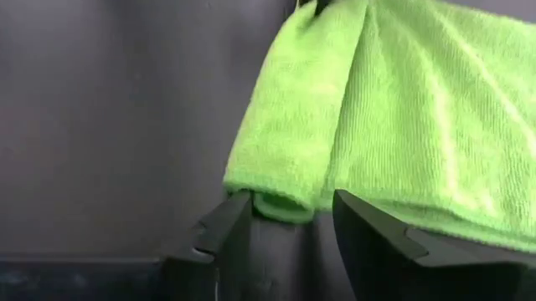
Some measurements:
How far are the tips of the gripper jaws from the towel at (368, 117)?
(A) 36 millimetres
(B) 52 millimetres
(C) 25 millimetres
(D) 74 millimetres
D
